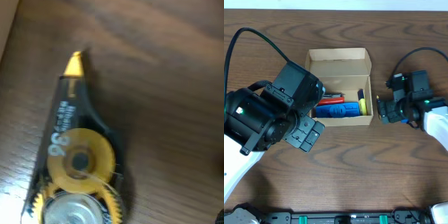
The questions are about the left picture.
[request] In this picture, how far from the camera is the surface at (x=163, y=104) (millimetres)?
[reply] ~140 millimetres
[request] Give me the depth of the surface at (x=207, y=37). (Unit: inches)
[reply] ~5.5 inches
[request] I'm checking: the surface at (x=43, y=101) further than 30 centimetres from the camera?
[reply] no
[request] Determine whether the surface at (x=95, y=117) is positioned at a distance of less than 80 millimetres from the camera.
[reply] no
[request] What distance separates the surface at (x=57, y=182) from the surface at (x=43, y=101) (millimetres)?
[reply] ~40 millimetres
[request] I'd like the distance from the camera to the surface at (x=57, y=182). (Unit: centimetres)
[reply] ~12.6 centimetres
